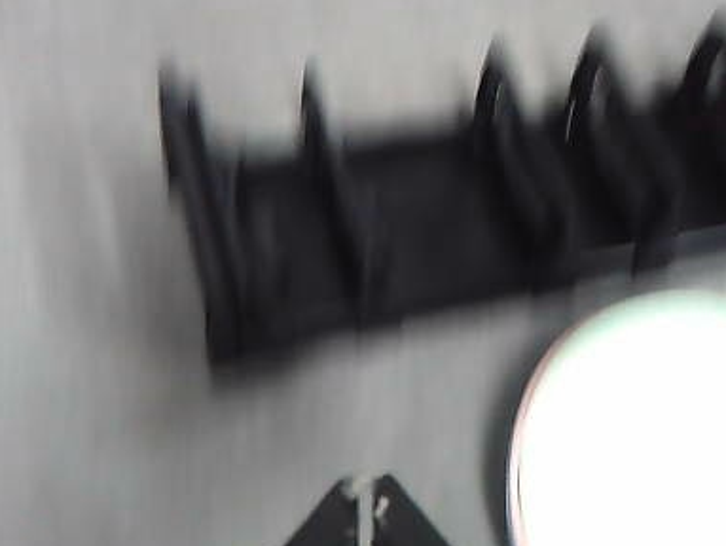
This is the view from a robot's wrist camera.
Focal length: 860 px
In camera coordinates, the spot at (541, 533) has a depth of 39.2 centimeters.
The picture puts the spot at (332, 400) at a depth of 42.0 centimeters.
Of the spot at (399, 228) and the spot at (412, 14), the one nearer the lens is the spot at (399, 228).
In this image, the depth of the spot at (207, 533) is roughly 38.1 centimeters.
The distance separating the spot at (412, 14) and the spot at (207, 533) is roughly 34.6 centimeters.
